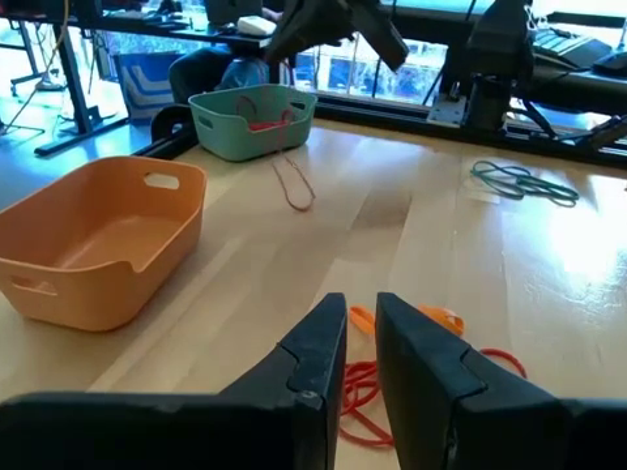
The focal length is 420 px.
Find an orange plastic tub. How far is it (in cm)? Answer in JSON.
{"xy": [80, 250], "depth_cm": 33.5}
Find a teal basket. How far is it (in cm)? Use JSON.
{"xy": [218, 122], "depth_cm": 48.5}
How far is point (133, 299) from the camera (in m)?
0.266
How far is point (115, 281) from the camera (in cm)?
24.6
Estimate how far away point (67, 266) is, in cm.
31.8
